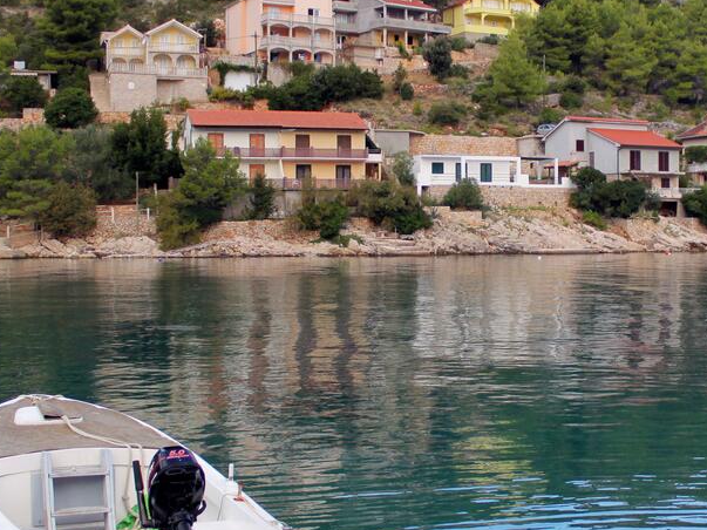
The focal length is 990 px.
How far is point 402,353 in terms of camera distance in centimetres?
2440

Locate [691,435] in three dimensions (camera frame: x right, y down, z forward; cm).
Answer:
(556, 282, 1587)

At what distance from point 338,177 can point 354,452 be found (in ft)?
167

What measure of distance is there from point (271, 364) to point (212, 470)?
12.4 m

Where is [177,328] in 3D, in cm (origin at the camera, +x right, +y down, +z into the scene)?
(-496, 182, 2908)

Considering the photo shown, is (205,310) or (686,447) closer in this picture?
(686,447)

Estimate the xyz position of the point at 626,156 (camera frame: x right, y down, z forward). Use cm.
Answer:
(1983, -789, 7023)

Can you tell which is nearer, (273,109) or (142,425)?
(142,425)

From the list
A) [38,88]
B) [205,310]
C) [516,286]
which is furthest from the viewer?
[38,88]

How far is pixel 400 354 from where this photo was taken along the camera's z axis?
24.2 m

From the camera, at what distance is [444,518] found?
480 inches

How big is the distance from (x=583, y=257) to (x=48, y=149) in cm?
3282

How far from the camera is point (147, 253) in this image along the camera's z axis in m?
59.3

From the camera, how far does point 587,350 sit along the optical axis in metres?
24.5

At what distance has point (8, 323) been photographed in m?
30.4

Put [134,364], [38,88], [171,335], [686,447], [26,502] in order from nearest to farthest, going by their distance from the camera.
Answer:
1. [26,502]
2. [686,447]
3. [134,364]
4. [171,335]
5. [38,88]

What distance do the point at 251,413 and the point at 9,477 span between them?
7.45m

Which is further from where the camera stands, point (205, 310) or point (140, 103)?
point (140, 103)

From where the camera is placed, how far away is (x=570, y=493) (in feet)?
42.7

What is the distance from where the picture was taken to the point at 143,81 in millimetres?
72932

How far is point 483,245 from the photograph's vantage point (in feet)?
206

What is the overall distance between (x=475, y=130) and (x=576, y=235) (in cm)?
1467

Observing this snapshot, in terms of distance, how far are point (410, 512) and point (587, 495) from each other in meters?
2.42
